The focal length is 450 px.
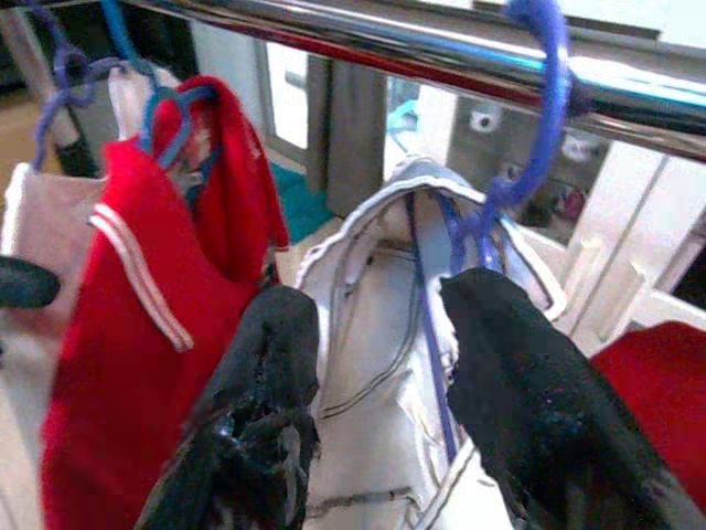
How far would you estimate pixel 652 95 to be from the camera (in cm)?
10.3

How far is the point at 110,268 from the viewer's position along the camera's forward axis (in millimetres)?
213

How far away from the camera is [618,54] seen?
0.104 metres

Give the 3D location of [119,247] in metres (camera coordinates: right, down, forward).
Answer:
(-0.112, -0.006, 0.214)

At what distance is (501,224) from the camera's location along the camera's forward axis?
13.7 centimetres

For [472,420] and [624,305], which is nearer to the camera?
[472,420]

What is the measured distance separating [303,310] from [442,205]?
9.1 centimetres

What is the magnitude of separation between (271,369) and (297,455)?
0.013 meters

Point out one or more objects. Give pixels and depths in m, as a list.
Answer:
- hook (551,119): 0.112 m

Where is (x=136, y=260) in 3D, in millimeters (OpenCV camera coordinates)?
(-109, 0, 224)

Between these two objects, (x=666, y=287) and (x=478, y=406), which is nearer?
(x=478, y=406)

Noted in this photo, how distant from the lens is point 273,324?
0.268ft

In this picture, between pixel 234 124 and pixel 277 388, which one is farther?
pixel 234 124

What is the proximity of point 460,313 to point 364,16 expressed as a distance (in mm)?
106

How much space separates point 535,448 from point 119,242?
0.683ft

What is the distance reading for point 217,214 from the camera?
393mm

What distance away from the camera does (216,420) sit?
0.062 m

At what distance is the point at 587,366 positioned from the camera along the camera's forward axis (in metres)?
0.066
